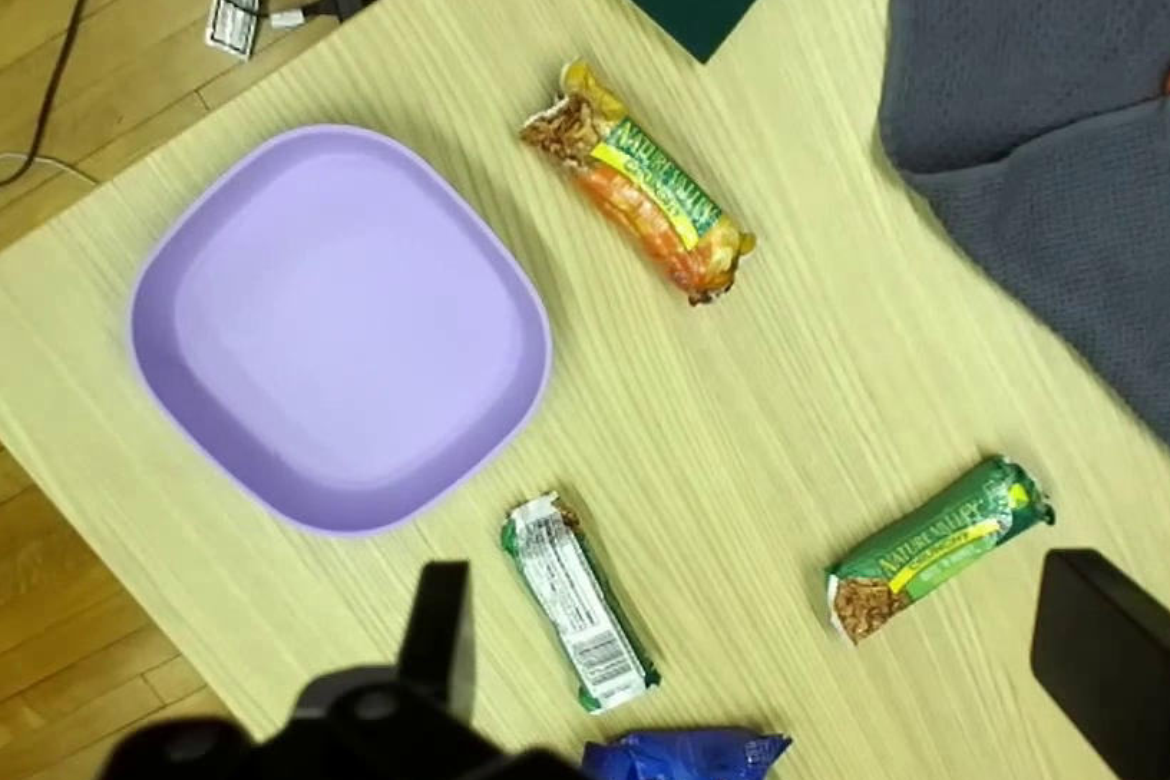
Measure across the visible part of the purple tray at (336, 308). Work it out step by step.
Real size ≈ 18.5 cm
Edges: (202, 195), (476, 469)
Apparent size = √((476 - 202)² + (469 - 195)²) = 387 px
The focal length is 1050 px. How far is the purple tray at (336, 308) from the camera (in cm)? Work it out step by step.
Depth = focal length · real size / apparent size = 1050 · 18.5 / 387 = 50.2 cm
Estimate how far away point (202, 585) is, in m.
0.589
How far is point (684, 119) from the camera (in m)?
0.504
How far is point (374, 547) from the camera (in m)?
0.584
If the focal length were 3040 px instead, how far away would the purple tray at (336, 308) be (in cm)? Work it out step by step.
Depth = focal length · real size / apparent size = 3040 · 18.5 / 387 = 145.3 cm
